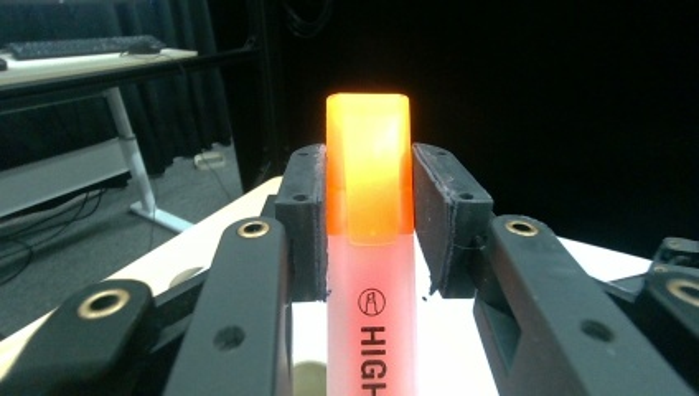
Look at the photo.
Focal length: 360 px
How far into the scene is the point at <548, 268>, counting from the camera? Give it in inches. Digits only. -> 2.5
Point to a highlighter, then give the depth in inches. -> <370, 248>, 4.1 in
